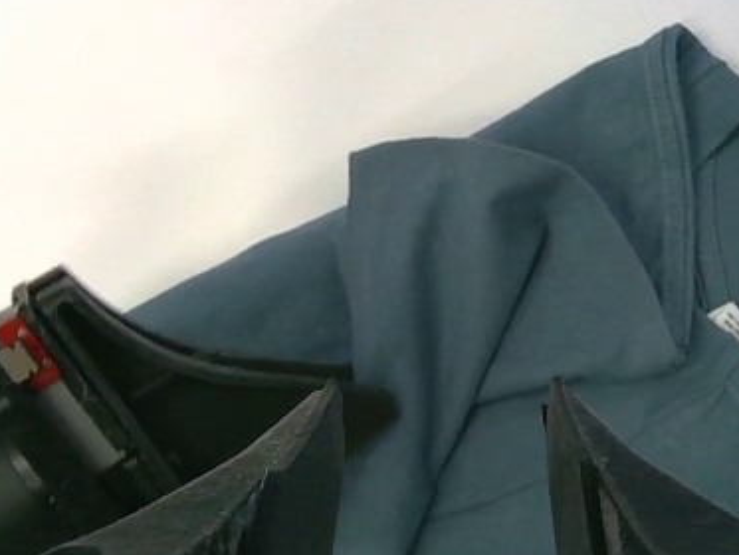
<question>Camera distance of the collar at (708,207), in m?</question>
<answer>0.275 m</answer>
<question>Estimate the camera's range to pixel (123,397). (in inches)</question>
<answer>9.6 in</answer>
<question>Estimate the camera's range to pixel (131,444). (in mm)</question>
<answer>230 mm</answer>
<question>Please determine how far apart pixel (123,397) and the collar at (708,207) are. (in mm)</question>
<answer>210 mm</answer>
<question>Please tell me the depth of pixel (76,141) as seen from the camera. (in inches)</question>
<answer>17.2 in</answer>
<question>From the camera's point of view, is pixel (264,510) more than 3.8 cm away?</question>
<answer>Yes</answer>
